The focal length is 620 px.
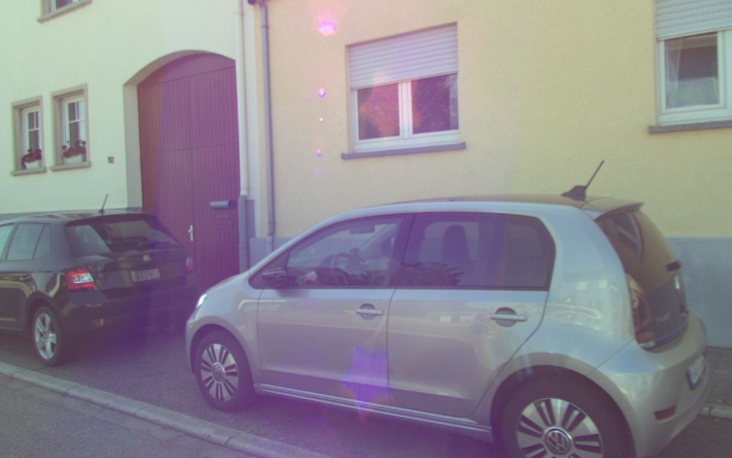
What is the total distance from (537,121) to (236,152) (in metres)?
4.43

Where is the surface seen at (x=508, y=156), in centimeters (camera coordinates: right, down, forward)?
(148, -75, 670)

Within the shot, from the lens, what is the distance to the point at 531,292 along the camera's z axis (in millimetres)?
3240

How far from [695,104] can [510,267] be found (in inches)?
153

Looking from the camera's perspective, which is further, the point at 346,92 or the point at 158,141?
the point at 158,141

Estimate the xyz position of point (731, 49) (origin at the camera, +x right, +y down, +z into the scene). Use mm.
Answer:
(3220, -1547, 5813)

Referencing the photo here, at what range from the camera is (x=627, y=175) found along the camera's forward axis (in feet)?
20.2

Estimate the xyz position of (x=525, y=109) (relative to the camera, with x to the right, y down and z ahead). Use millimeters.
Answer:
(1635, -1211, 6615)

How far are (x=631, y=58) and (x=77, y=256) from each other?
554 centimetres

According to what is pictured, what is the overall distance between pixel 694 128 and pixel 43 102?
34.9 ft

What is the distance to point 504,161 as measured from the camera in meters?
6.72

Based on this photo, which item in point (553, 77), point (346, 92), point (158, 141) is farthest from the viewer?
point (158, 141)

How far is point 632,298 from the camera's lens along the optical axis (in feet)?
9.96

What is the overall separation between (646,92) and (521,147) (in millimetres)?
1231

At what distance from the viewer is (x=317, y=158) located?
7938 millimetres

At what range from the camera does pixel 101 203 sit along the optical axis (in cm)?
1040

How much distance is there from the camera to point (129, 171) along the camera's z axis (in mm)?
10023

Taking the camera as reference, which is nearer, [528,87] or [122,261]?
[122,261]

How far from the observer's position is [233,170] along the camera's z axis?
911 cm

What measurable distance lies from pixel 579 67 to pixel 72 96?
8.67m

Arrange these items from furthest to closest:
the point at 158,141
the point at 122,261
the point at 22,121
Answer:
the point at 22,121, the point at 158,141, the point at 122,261

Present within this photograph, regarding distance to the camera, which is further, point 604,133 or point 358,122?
point 358,122

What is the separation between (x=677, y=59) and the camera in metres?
6.30
